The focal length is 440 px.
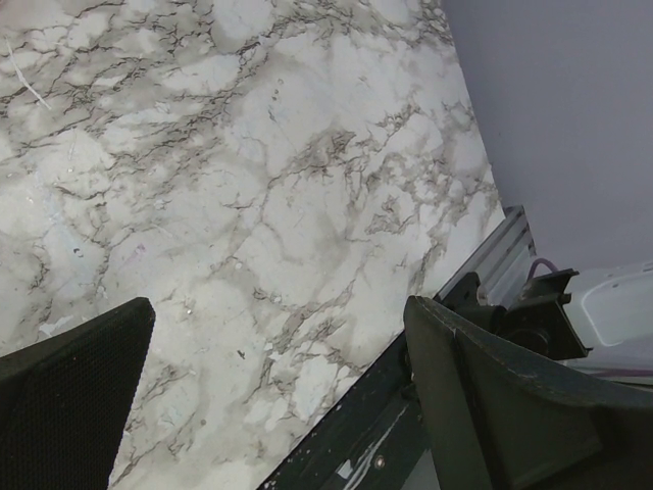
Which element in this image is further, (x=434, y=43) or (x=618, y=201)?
(x=618, y=201)

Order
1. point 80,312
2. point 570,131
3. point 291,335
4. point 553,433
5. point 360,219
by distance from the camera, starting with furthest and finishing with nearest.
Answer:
point 570,131, point 360,219, point 291,335, point 80,312, point 553,433

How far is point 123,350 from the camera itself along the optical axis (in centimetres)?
11.9

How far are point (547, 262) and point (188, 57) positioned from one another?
0.658 meters

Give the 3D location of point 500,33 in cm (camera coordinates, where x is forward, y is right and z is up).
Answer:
(63.7, 24.3, 29.7)

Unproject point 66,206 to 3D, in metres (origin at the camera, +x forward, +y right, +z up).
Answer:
(0.245, -0.150, 0.022)

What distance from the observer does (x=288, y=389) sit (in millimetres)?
351

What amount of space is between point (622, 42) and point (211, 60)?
524mm

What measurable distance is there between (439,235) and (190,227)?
0.341 m

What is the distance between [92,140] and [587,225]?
68.9 centimetres

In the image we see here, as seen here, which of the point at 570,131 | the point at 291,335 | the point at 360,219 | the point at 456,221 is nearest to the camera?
the point at 291,335

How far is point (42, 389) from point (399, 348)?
0.413m

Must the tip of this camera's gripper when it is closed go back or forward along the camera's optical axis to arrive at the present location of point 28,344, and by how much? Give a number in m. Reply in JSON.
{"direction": "forward", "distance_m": 0.075}

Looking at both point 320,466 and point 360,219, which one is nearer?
point 320,466

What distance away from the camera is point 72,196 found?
0.248m

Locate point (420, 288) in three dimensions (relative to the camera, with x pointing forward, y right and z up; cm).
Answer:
(50.8, 10.6, -4.9)

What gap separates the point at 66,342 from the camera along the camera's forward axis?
0.313 ft

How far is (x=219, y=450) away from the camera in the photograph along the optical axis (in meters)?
0.299

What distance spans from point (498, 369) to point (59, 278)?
0.238 metres

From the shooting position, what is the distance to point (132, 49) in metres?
0.286

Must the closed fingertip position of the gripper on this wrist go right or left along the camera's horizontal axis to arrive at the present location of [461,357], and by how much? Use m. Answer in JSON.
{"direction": "right", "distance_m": 0.048}

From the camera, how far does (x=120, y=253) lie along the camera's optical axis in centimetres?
26.5

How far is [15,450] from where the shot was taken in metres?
0.071

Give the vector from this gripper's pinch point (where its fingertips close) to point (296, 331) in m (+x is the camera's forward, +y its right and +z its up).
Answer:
(0.216, -0.009, -0.051)

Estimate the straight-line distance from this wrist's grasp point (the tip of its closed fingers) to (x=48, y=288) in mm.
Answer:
162

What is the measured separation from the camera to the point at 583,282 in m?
0.425

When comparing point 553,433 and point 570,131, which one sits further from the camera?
point 570,131
